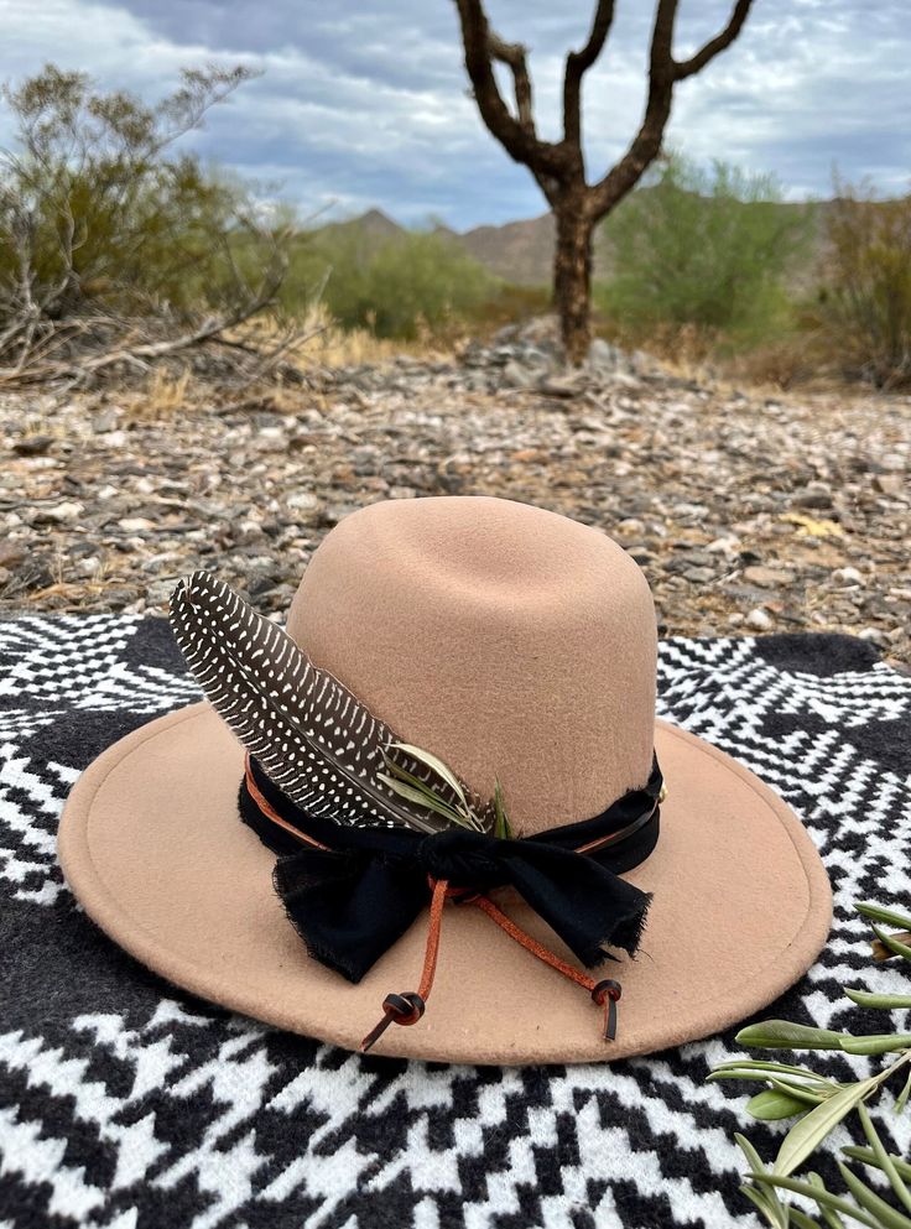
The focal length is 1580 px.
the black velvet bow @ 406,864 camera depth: 690 millimeters.
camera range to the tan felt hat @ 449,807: 704 millimeters.
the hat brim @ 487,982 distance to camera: 678 millimeters.
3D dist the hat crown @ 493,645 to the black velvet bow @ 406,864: 103 millimeters.
